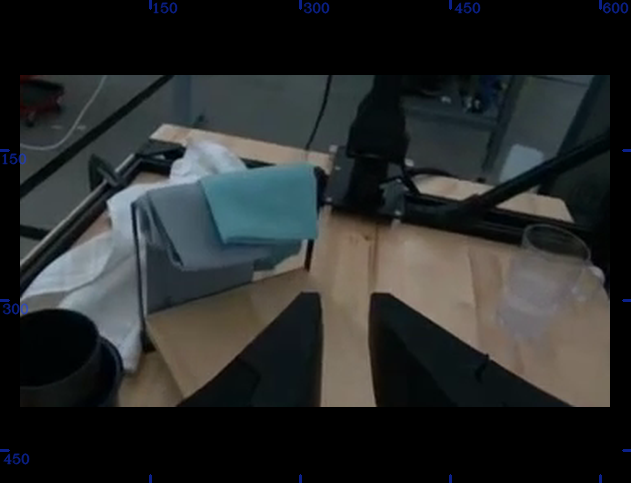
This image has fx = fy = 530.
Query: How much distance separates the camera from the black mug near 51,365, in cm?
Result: 42.4 cm.
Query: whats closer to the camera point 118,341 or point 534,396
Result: Point 534,396.
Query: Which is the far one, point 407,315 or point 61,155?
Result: Point 61,155.
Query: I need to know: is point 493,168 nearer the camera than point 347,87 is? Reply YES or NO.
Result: YES.
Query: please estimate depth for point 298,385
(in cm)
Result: 6.7 cm.
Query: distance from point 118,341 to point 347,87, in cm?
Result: 393.5 cm.
